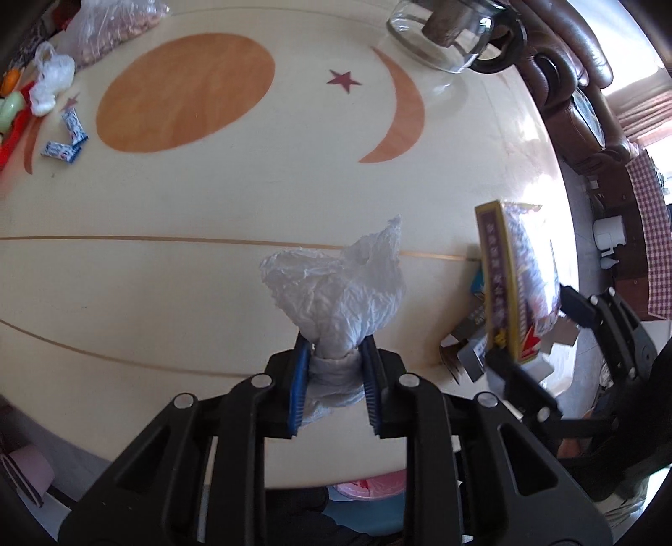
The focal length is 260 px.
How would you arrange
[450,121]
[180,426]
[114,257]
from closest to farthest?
[180,426]
[114,257]
[450,121]

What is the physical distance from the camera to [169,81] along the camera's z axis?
0.172 meters

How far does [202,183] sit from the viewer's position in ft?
0.579

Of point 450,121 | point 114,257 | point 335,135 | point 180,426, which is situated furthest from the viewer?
point 450,121

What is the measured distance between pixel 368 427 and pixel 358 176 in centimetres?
21.7

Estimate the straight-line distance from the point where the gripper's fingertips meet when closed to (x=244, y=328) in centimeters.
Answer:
8.0

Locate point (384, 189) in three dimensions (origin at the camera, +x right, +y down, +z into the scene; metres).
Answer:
(0.042, -0.071, 0.217)

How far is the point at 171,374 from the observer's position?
0.156 m

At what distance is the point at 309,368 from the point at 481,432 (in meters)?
0.071

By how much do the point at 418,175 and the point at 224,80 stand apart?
0.716 ft

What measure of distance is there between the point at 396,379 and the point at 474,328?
6.22 inches

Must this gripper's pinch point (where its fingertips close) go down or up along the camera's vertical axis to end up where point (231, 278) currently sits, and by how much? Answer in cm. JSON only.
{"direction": "up", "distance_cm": 2.9}

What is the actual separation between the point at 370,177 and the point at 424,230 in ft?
0.224

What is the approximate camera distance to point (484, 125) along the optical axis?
10.85 inches

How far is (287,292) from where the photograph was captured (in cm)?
11.7

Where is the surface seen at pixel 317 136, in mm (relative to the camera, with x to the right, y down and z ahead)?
(-16, -118, 206)

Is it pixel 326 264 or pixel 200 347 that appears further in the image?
pixel 200 347

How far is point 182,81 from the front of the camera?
17.6 centimetres

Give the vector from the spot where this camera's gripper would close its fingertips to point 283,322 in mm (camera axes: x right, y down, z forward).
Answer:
(-38, 3, 53)

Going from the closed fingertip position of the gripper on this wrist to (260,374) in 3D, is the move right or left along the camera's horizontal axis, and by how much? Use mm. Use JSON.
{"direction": "left", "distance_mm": 25}

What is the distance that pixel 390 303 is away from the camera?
0.114 metres

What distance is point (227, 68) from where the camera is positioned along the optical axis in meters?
0.190

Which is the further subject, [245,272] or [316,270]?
[245,272]

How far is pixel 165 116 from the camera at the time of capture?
0.170 meters

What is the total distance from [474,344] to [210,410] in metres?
0.202

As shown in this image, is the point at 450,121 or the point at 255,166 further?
the point at 450,121

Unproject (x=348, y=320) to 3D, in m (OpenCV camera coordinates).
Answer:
(0.005, 0.021, 0.104)
